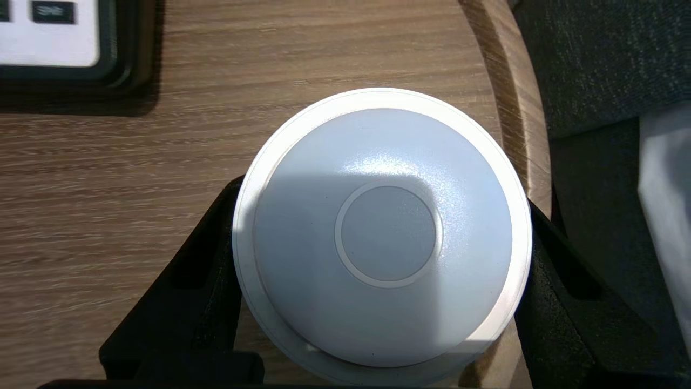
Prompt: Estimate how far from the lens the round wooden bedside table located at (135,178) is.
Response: Approximately 15.4 centimeters.

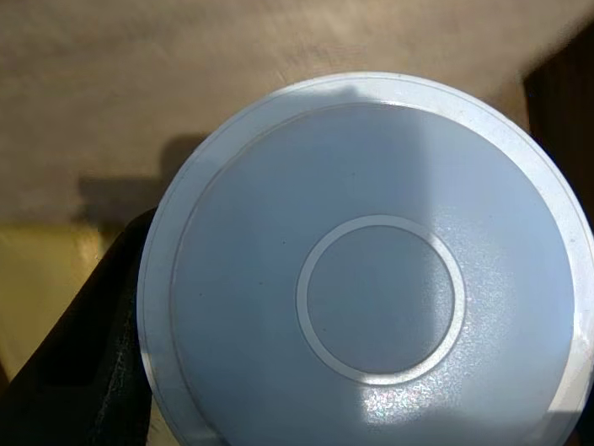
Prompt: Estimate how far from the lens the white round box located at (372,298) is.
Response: Approximately 7.4 centimeters.

